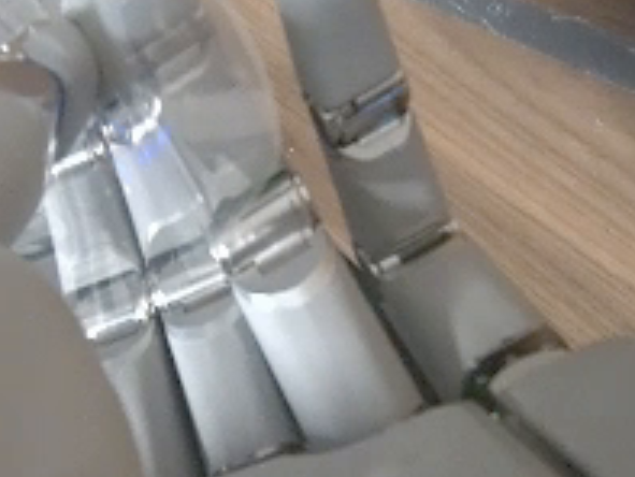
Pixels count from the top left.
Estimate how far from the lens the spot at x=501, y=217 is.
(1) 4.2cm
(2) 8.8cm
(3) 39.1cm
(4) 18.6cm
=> 3
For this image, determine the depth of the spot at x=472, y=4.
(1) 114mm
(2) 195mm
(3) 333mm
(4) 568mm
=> 3
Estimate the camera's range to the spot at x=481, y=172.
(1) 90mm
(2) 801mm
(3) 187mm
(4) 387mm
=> 4
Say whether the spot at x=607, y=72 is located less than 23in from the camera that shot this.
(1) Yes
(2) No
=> 1
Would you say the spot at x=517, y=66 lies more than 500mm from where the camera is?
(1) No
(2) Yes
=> 1
